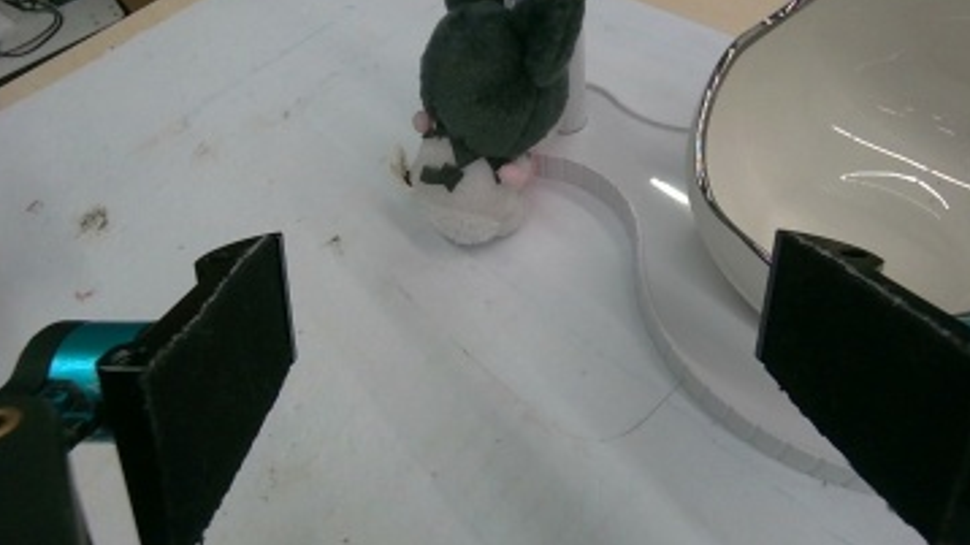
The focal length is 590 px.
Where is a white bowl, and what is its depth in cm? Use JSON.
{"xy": [862, 145], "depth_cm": 22.4}
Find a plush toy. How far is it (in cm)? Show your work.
Location: (499, 44)
Edge pixels: (422, 69), (564, 104)
Apparent span = sqrt((564 - 422)**2 + (104 - 69)**2) = 146 px
Physical span ~ 5.7 cm
Distance = focal length * physical span / apparent span = 590 * 5.7 / 146 = 23.0 cm
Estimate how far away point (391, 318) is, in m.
0.261
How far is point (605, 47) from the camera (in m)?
0.345
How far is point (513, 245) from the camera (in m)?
0.273
